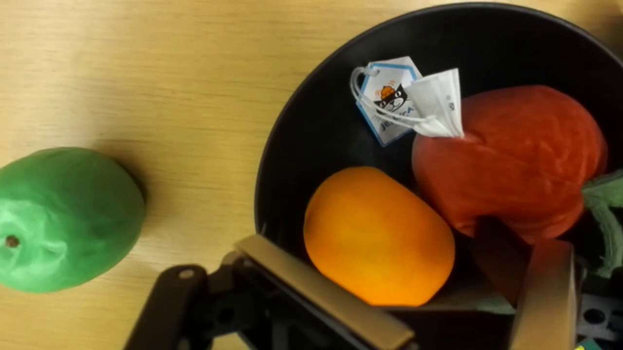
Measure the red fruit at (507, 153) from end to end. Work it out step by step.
Physical size ≈ 6.9 cm
Endpoints: (465, 98), (565, 231)
Size in the image = √((565 - 465)² + (231 - 98)²) = 166 px
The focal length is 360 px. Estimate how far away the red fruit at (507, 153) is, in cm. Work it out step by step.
Depth = focal length × physical size / size in the image = 360 × 6.9 / 166 = 15.0 cm
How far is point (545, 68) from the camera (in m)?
0.16
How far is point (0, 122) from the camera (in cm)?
22.9
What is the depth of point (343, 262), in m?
0.15
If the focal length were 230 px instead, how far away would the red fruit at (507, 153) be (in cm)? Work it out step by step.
Depth = focal length × physical size / size in the image = 230 × 6.9 / 166 = 9.6 cm
